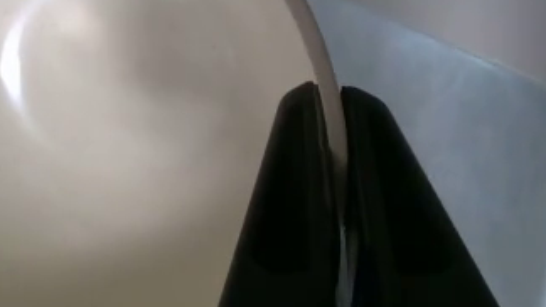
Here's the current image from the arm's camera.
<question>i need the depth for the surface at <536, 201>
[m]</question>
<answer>0.62 metres.</answer>
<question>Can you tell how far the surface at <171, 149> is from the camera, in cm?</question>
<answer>17 centimetres.</answer>
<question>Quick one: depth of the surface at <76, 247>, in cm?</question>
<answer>18 centimetres.</answer>
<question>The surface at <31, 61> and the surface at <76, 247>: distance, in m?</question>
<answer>0.06 metres.</answer>
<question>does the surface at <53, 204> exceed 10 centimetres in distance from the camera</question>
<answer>Yes.</answer>
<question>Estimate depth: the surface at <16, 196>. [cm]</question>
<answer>18 centimetres.</answer>
